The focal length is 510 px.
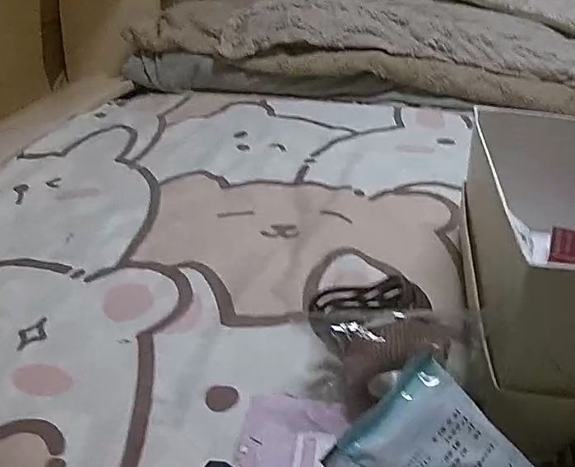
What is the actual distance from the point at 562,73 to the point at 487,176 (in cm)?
63.6

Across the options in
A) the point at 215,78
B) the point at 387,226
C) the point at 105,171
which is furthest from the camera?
the point at 215,78

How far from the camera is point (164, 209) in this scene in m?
0.501

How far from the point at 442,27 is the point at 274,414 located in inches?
30.61

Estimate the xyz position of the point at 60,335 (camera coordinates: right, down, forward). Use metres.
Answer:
(-0.166, 0.064, 0.333)

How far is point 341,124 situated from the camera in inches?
27.56

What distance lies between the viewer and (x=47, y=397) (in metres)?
0.280

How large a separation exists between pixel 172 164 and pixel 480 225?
1.315 feet

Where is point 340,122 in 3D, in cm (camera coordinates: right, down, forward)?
(7.1, -16.0, 71.3)

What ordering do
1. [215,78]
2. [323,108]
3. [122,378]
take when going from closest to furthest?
[122,378], [323,108], [215,78]

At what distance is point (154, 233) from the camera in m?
0.459

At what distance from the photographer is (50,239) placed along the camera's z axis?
0.453m

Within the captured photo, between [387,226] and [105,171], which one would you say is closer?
[387,226]

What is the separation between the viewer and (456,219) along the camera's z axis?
0.470 m

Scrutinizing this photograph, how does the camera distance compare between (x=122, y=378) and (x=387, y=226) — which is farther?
(x=387, y=226)

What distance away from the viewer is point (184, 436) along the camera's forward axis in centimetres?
25.5

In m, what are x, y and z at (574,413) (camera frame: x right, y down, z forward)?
(0.136, 0.084, 0.202)

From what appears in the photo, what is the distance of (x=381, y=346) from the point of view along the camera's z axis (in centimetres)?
22.1

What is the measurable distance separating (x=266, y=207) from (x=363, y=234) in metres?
0.109

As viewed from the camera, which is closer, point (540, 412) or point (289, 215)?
point (540, 412)

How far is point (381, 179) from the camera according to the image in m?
0.549

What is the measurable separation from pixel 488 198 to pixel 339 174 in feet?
0.963

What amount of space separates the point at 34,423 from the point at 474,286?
0.288 metres
